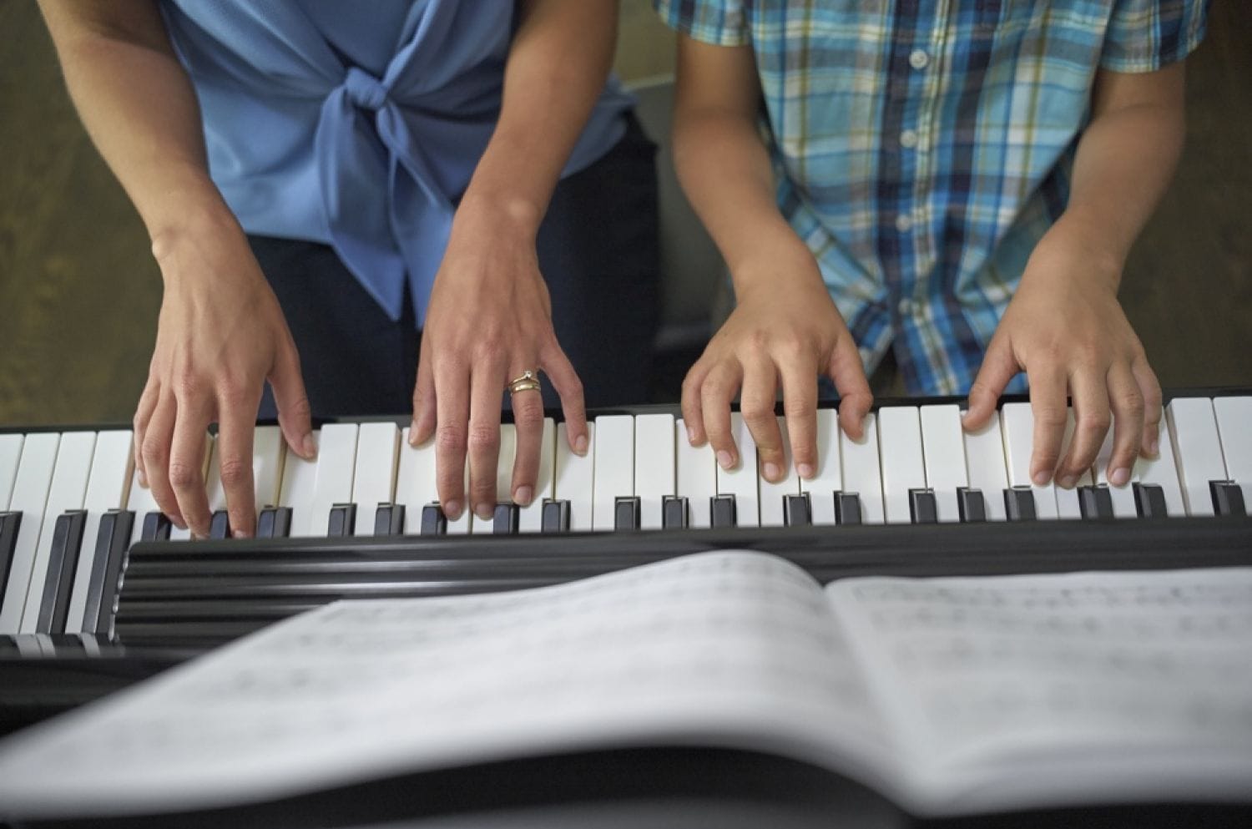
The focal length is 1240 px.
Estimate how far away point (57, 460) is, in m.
0.707
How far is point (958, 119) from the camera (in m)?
0.841
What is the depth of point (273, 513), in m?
0.681
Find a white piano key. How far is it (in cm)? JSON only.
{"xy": [95, 505], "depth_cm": 69.3}
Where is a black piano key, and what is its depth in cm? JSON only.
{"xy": [107, 568], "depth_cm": 67.4}
